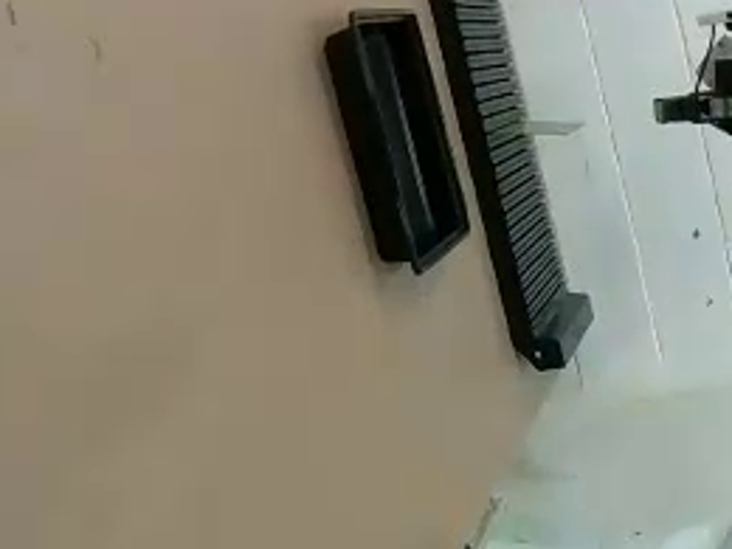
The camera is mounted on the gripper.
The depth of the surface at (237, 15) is 0.595 m.
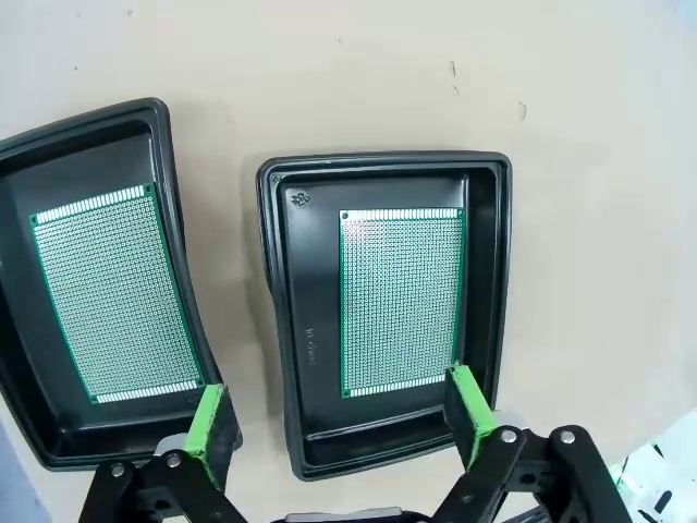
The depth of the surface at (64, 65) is 0.153 m.
